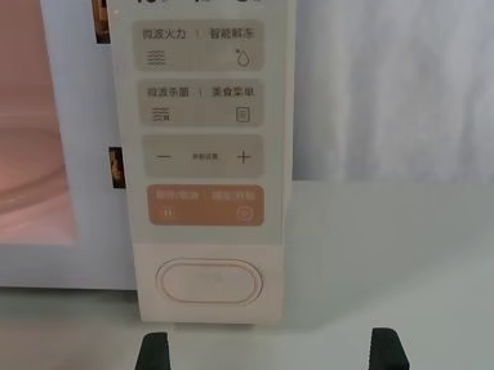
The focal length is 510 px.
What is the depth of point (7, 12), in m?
0.495
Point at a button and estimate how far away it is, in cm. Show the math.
Location: (213, 282)
Edges: (158, 282), (261, 282)
Size in the image = 261 - 158 = 103 px
Real size: about 5.6 cm
Depth = focal length * real size / size in the image = 510 * 5.6 / 103 = 27.7 cm
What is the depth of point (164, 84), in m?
0.235
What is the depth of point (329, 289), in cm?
33.9
